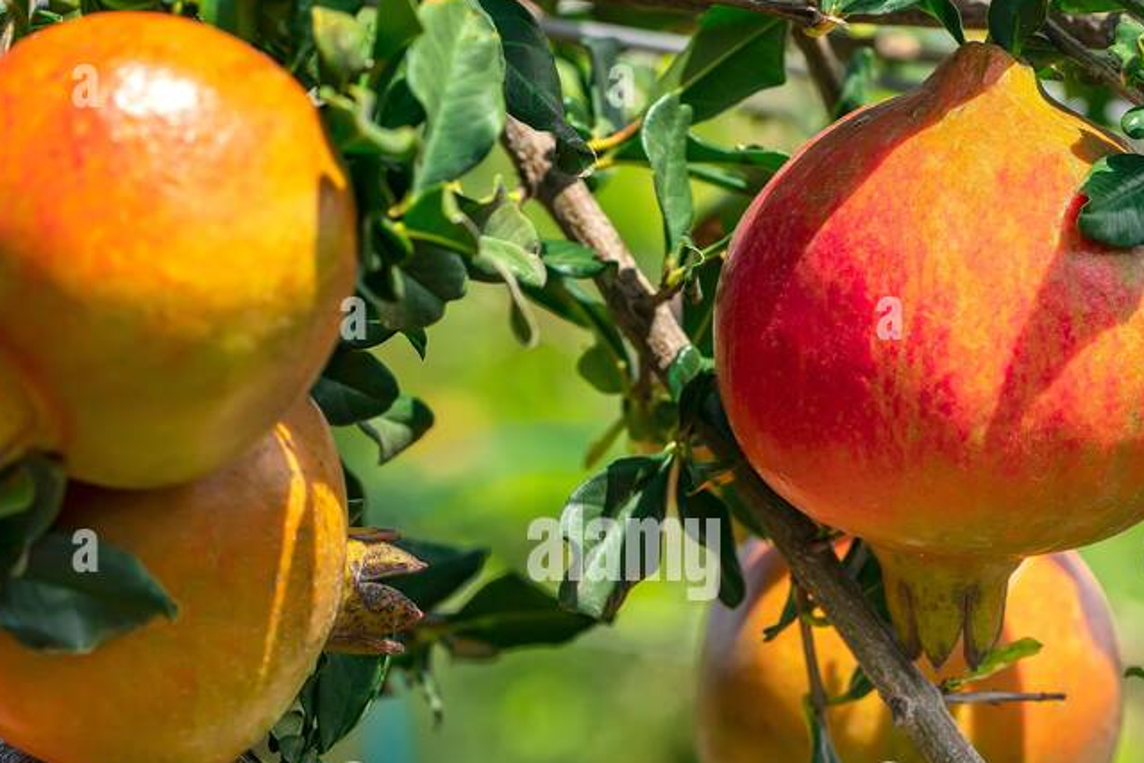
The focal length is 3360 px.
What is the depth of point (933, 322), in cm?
56.4
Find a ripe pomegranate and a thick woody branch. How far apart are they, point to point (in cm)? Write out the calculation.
Ripe pomegranate: at (962, 343), depth ~ 56.3 cm
Thick woody branch: at (839, 592), depth ~ 61.5 cm
Offset across the image ~ 4.5 cm
Depth offset = 61.5 - 56.3 = 5.2 cm
Straight-line distance = sqrt(offset across the image**2 + depth offset**2) = sqrt(4.5**2 + 5.2**2) = 6.9 cm
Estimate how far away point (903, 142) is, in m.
0.578
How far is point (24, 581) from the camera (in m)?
0.494
